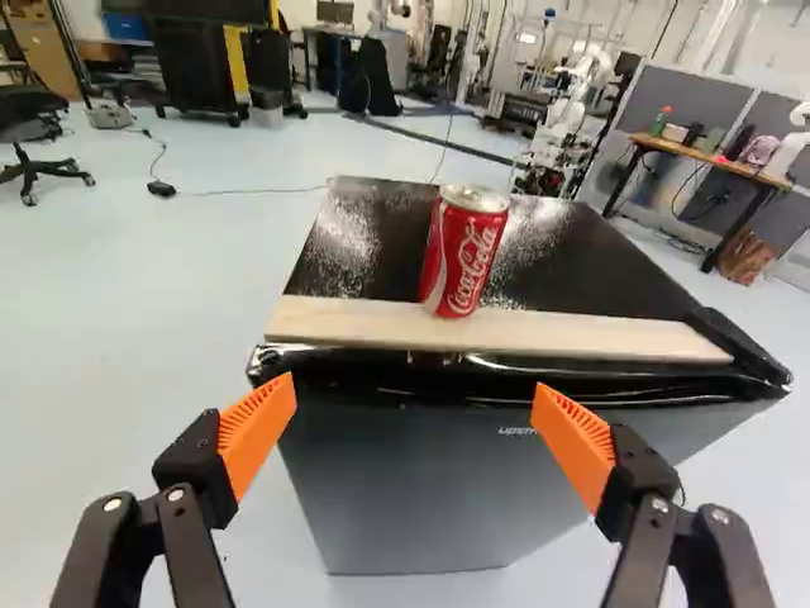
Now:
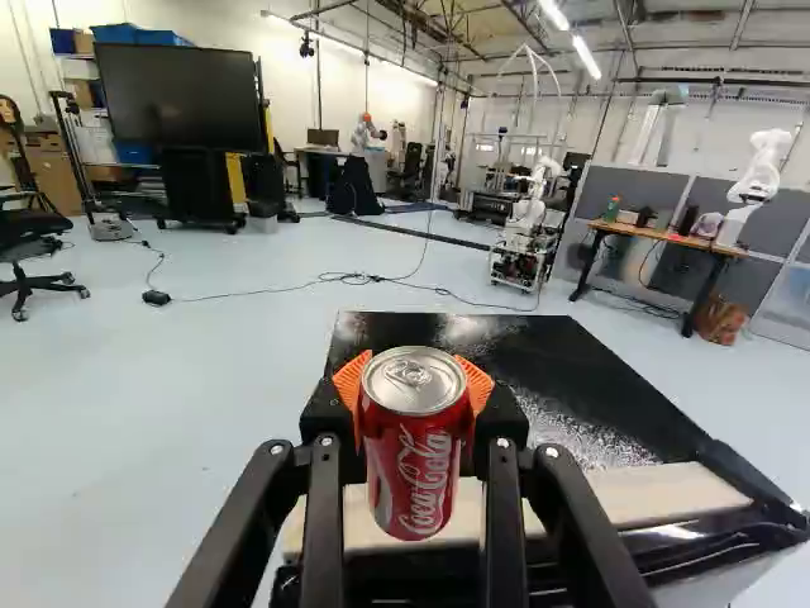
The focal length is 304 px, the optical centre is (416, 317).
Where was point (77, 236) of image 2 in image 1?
[76, 122]
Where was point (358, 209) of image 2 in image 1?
[373, 108]
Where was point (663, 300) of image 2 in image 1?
[691, 234]
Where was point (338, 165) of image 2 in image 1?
[352, 50]
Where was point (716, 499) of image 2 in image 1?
[697, 353]
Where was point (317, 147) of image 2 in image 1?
[327, 25]
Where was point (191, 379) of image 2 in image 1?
[202, 269]
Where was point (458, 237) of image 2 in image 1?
[481, 148]
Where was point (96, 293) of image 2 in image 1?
[101, 181]
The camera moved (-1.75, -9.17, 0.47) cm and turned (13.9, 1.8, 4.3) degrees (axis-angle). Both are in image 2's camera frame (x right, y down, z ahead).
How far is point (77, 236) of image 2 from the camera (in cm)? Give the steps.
Match in image 1: (76, 122)
Lens distortion: too large to triangulate
Estimated depth ≈ 327.1 cm
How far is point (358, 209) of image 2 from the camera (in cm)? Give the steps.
Match in image 1: (373, 108)
Lens distortion: small
With the camera's turn undone = (373, 108) rotated by (-13.9, -1.8, -4.3) degrees = (358, 205)
Parallax in y = 205 - 209 = -4 px, too small to triangulate
Estimated depth ≈ 567.3 cm
